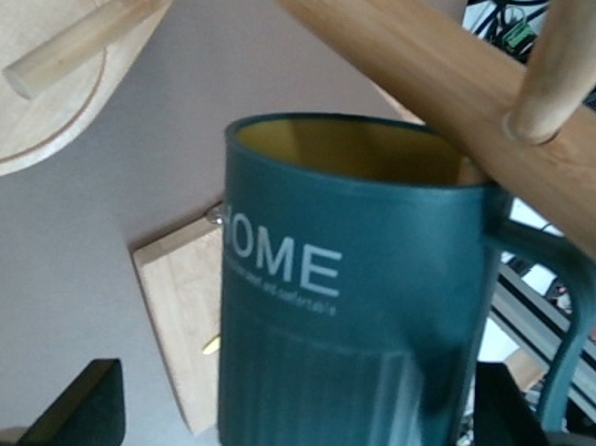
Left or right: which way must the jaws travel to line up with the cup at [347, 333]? For alignment with the cup at [347, 333], the direction of travel is right.
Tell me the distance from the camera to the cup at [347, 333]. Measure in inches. The camera sees the cup at [347, 333] at a depth of 5.6 inches.
